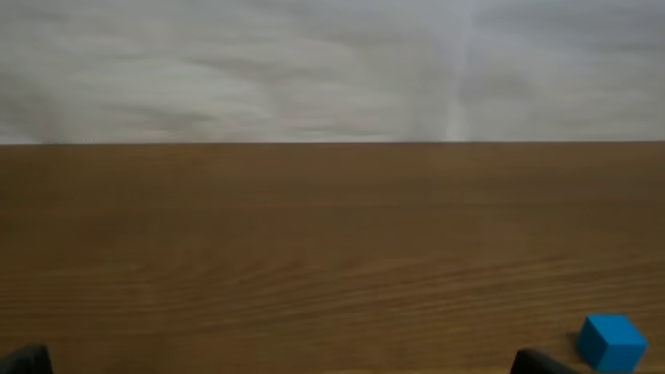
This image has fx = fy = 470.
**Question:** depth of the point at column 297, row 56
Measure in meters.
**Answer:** It's about 0.598 m away.

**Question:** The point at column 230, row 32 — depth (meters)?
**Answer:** The depth is 0.572 m.

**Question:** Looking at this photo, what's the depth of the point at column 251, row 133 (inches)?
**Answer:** The point at column 251, row 133 sits about 25.1 in away.

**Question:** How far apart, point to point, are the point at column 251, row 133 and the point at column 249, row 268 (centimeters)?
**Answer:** About 28.0 cm.

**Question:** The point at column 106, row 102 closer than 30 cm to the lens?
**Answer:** No.

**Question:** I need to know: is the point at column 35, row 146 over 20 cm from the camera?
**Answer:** Yes.

